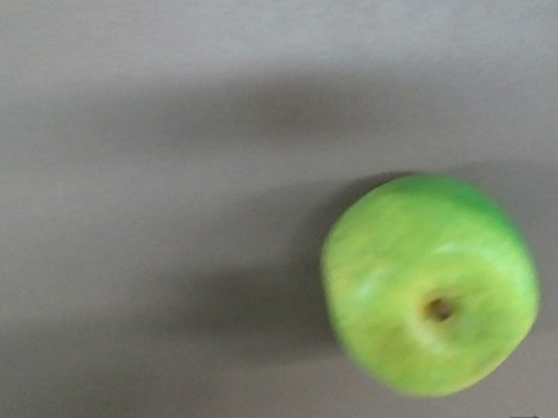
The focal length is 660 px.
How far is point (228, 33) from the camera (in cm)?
27.1
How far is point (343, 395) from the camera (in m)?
0.304
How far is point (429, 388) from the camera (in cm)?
23.8
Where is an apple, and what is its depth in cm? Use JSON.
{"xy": [433, 286], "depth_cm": 22.6}
